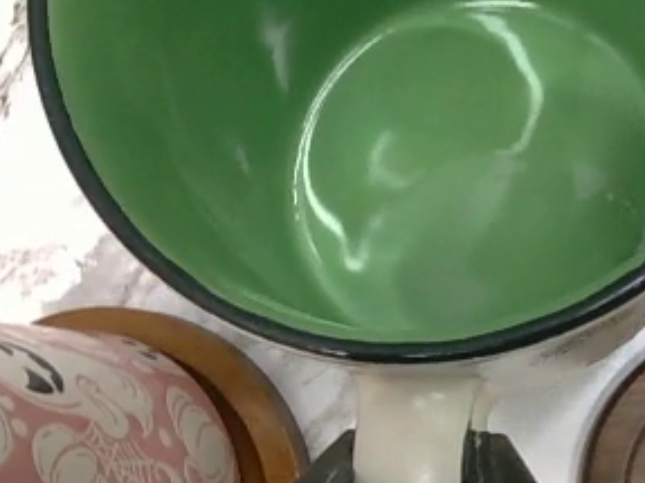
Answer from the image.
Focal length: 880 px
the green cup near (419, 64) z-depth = 7.3 inches.
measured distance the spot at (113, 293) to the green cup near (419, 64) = 4.6 inches.
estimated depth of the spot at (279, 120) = 7.1 inches.
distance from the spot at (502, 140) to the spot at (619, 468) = 3.5 inches.
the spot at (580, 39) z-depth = 6.8 inches.
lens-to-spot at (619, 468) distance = 8.1 inches.
